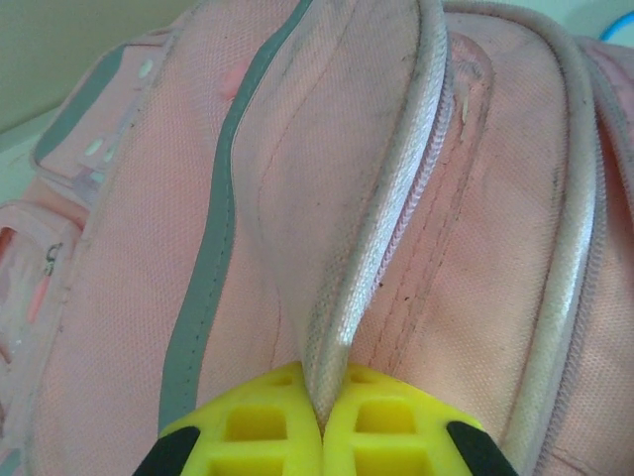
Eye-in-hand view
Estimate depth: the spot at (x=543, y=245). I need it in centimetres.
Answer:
around 8.7 cm
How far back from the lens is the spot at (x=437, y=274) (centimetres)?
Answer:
around 9.4 cm
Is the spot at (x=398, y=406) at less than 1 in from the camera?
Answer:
nope
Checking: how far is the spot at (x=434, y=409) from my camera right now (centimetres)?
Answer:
around 6.8 cm
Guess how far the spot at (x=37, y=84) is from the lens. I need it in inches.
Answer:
around 15.0 in
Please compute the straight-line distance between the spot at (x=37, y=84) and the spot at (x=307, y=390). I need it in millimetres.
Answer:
around 450 mm
